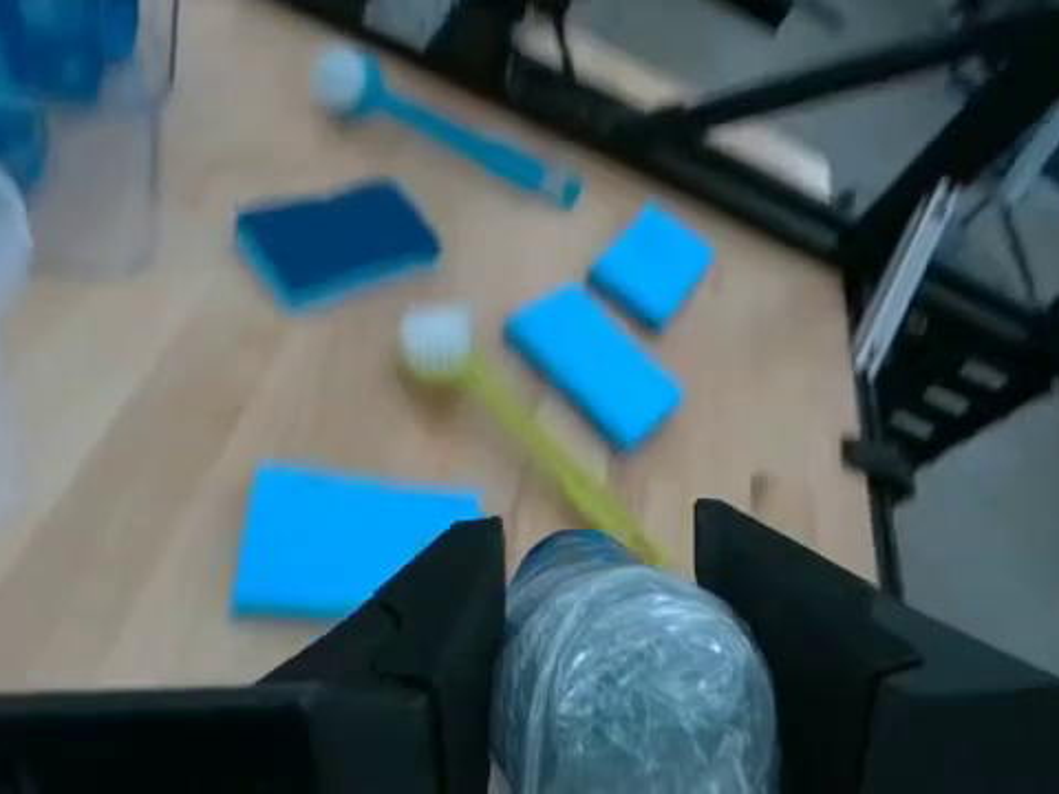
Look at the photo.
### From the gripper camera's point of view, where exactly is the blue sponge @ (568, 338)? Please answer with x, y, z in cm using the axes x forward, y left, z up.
(42.3, -2.5, 3.9)

